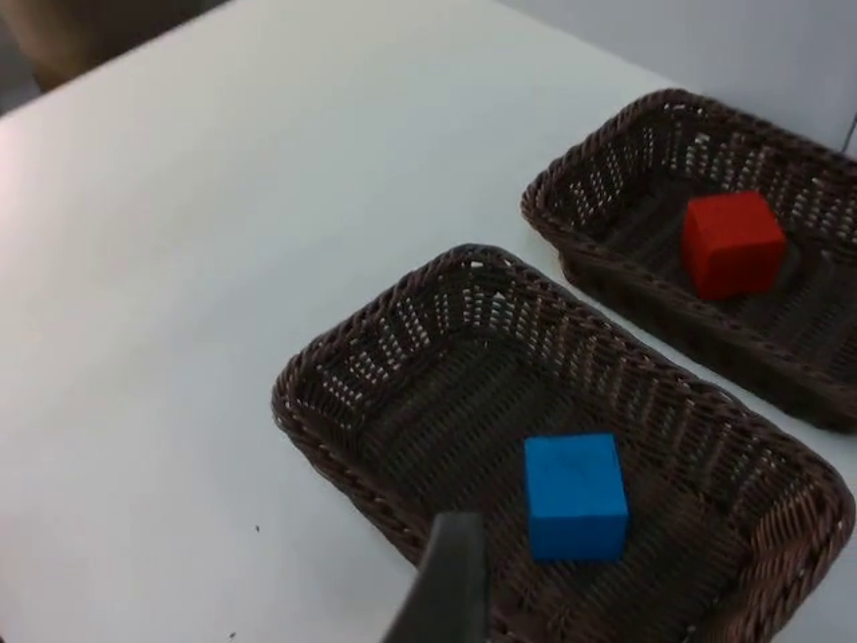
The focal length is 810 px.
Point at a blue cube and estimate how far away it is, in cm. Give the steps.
Location: (576, 493)
Edge pixels: (573, 434), (580, 561)
Size in the image = √((580 - 573)² + (561 - 434)²) = 127 px
True size ≈ 7.0 cm
Depth = focal length · true size / size in the image = 810 · 7.0 / 127 = 44.6 cm
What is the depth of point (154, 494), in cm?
51.6
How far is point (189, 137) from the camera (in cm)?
75.3
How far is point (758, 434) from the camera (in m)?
0.442
